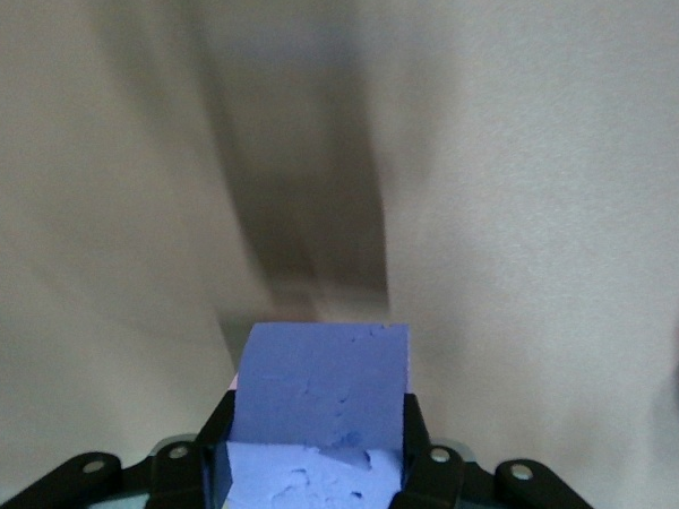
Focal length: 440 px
From the camera, how far is the purple block seen at column 323, row 382? [mm] Reply in plain English.
It's 140 mm away.

how far away is the point at column 628, row 231 from the camera in this shot
[mm] Reply in plain English.
The depth is 191 mm.

Tell me if the point at column 91, row 96 is beyond 94 mm from the camera. (Y/N)
Y

Do you think the point at column 1, row 148 or the point at column 243, row 460 is closer to the camera? Reply in plain English.
the point at column 243, row 460

Is the point at column 228, row 175 or is the point at column 24, row 426 the farther one from the camera? Reply in plain English.
The point at column 24, row 426, I'd say.

Tell me the distance between the purple block seen at column 323, row 382 and the point at column 243, row 460. [mm] Reply in plain English.
About 32 mm, straight-line.

What is the depth value of the point at column 50, row 93? [mm] Reply in plain English.
About 211 mm.

